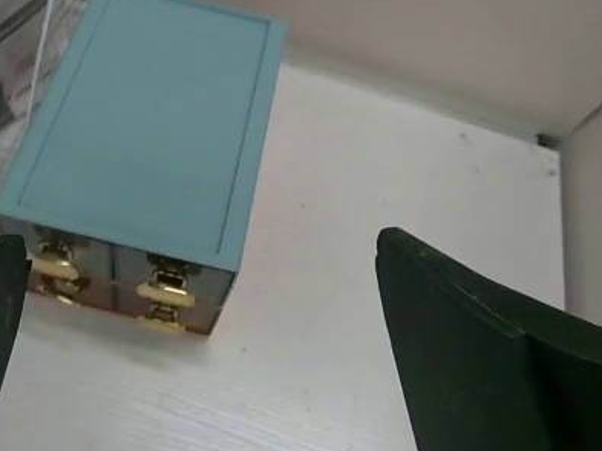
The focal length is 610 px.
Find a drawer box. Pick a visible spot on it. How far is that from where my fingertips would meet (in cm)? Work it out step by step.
Where the fingertips would meet: pixel (200, 243), depth ≈ 14.9 cm
Drawer box: pixel (152, 108), depth ≈ 44.1 cm
Ahead = object depth - fingertip depth = 44.1 - 14.9 = 29.2 cm
Right of the fingertips ≈ -4.6 cm
Down from the fingertips ≈ -6.1 cm
Straight-line distance = √(ahead² + right² + down²) = √(29.2² + (-4.6)² + (-6.1)²) = 30.2 cm
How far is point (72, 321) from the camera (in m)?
0.495
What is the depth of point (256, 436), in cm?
46.8
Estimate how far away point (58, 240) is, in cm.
39.2
